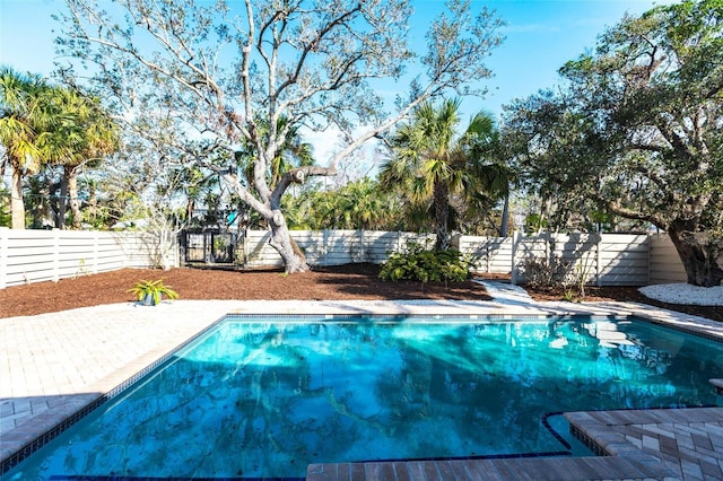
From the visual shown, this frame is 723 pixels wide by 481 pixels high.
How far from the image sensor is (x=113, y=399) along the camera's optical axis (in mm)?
3826

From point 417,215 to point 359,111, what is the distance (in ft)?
15.5

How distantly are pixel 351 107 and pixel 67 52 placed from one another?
345 inches

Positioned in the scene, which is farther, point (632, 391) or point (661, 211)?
point (661, 211)

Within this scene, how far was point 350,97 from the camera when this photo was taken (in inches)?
557

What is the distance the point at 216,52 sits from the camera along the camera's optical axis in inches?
474

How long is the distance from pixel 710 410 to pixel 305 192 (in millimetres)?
19410

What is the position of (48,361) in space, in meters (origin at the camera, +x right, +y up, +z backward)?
(-3.71, -1.44, -4.50)

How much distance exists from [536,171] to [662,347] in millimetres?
5158

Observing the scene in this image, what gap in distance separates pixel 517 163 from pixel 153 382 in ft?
32.4

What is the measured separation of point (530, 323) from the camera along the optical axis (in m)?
7.66

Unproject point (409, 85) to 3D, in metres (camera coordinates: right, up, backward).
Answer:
(1.75, 5.66, -13.88)

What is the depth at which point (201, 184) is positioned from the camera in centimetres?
1645

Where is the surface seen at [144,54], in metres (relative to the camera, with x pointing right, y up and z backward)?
(-6.60, 5.64, -11.56)

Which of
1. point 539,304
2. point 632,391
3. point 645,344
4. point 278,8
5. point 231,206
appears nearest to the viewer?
point 632,391

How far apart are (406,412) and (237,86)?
42.7ft

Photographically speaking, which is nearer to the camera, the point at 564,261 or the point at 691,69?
the point at 691,69

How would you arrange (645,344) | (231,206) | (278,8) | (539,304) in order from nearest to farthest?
1. (645,344)
2. (539,304)
3. (278,8)
4. (231,206)

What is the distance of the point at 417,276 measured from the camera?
1151cm

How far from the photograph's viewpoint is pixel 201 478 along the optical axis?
2.73 meters

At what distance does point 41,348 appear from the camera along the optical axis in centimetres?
503

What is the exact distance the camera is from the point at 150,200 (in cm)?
1358

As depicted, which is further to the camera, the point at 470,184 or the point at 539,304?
the point at 470,184
